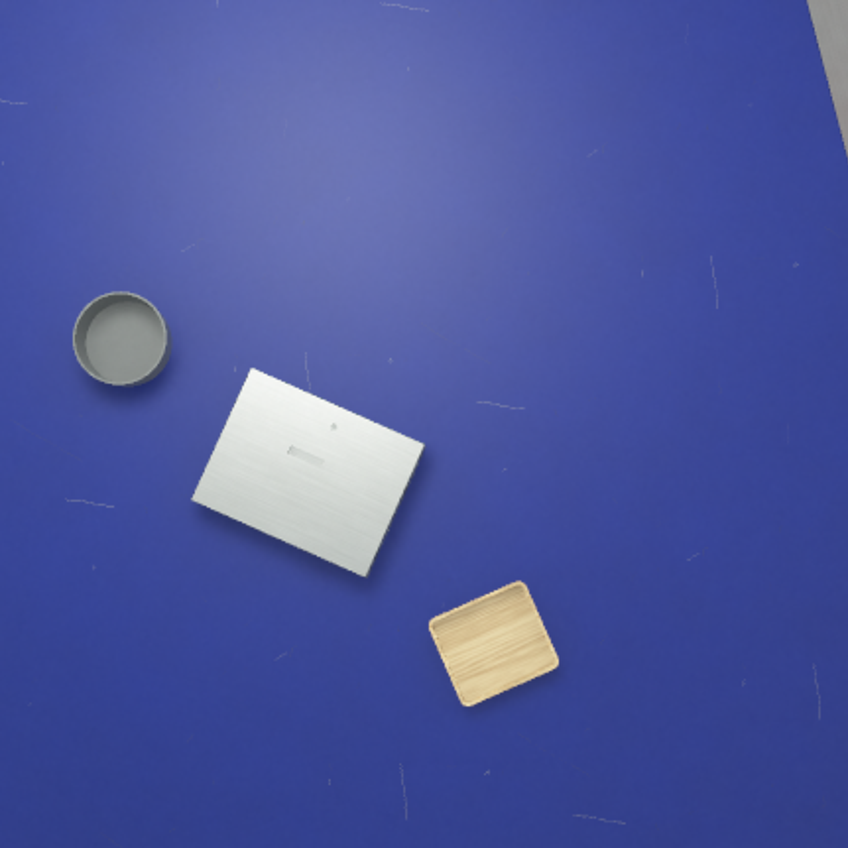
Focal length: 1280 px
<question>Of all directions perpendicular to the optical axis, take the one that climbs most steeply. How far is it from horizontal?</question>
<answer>6 deg</answer>
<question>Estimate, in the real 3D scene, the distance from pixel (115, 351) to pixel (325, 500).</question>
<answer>201 millimeters</answer>
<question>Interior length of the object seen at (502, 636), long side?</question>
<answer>74 millimeters</answer>
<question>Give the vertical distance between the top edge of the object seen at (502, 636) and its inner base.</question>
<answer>8 millimeters</answer>
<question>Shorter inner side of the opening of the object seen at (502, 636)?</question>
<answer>66 millimeters</answer>
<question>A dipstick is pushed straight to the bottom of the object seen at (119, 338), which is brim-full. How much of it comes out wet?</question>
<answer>21 millimeters</answer>
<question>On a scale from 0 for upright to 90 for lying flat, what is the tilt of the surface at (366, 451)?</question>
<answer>90 deg</answer>
